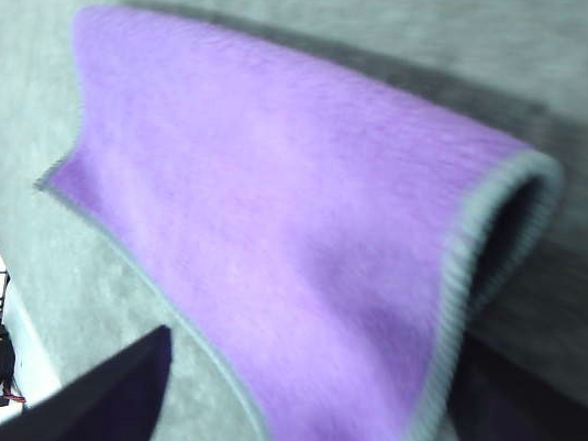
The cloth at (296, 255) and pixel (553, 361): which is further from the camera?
The cloth at (296, 255)
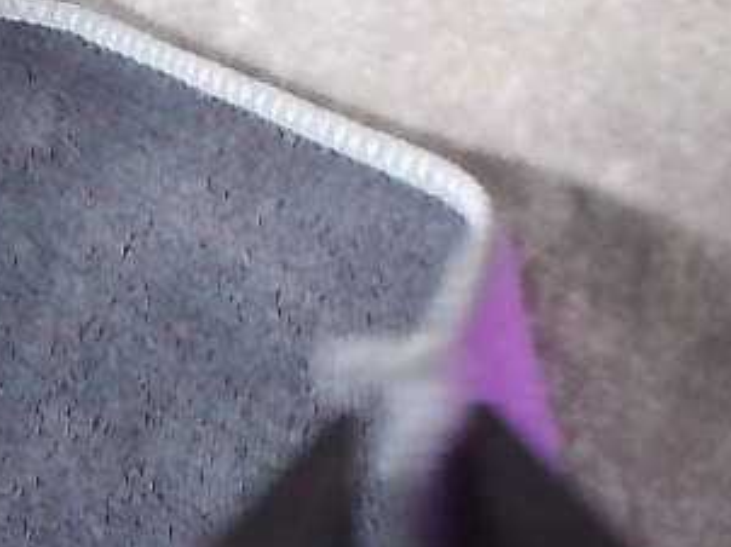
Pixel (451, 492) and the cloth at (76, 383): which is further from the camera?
The cloth at (76, 383)
